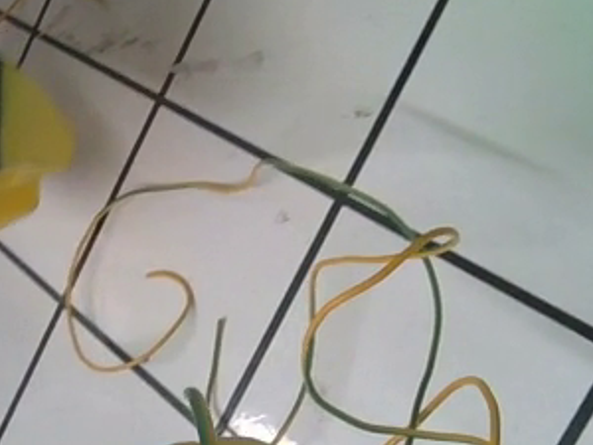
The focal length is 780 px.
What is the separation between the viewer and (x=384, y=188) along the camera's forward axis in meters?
0.27

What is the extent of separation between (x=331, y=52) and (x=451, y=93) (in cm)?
5.0

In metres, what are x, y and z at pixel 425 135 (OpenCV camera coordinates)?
(0.043, -0.029, 0.267)

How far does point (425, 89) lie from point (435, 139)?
18mm

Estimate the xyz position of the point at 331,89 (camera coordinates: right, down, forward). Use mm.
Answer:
(12, -48, 288)

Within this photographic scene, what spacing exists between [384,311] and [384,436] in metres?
0.04

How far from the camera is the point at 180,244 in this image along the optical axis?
12.29 inches

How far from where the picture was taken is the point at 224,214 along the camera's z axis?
303 millimetres

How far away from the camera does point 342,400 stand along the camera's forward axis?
0.27m

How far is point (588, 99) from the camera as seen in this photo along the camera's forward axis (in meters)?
0.24

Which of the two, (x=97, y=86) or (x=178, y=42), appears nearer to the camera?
(x=178, y=42)

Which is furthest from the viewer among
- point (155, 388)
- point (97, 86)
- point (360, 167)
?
point (97, 86)

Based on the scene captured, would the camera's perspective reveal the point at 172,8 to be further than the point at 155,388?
Yes

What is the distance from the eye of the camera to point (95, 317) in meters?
0.33

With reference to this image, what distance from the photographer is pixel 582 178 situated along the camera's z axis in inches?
9.48

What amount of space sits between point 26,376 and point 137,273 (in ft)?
0.26

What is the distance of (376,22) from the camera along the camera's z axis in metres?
0.28

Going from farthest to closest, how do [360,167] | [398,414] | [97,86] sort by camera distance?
[97,86] → [360,167] → [398,414]

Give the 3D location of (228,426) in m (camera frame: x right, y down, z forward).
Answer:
(-0.025, 0.074, 0.288)

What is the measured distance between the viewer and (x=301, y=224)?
11.24 inches

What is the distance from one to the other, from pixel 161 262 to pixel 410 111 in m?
0.12

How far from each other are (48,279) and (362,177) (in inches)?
6.26

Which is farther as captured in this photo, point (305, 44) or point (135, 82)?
point (135, 82)
